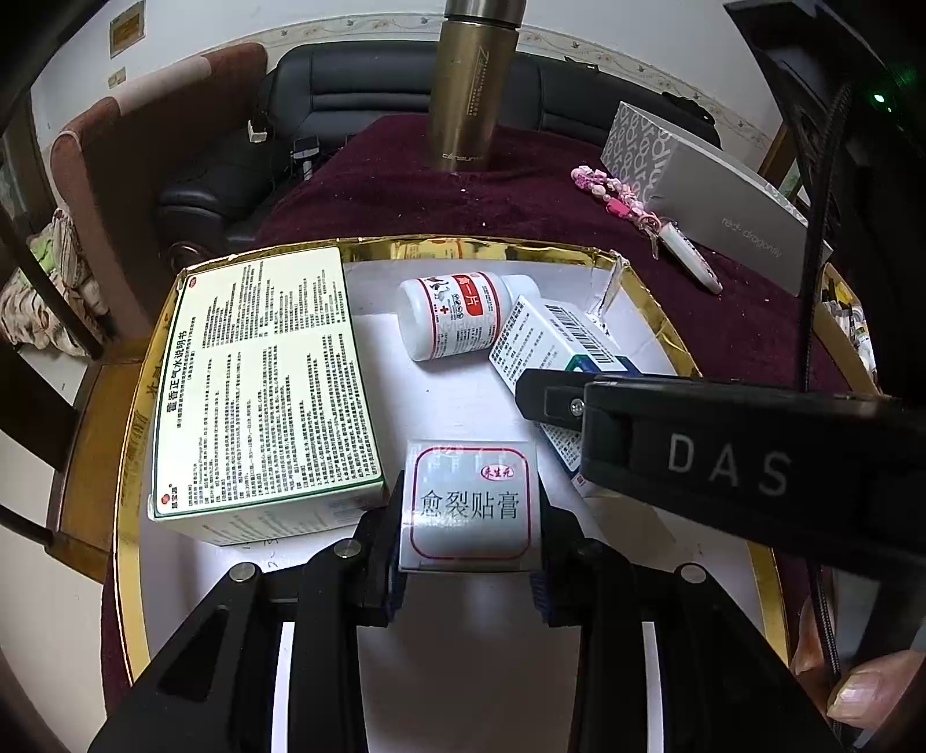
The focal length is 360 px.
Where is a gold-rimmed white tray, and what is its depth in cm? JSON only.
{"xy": [666, 325], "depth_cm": 15.5}
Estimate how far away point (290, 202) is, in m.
0.216
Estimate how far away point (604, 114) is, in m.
0.907
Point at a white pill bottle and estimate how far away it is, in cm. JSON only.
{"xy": [458, 313], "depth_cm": 13.6}
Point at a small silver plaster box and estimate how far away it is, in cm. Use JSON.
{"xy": [470, 504], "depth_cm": 7.5}
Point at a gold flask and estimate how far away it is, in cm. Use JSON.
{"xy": [472, 87], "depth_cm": 21.5}
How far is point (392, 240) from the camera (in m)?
0.144
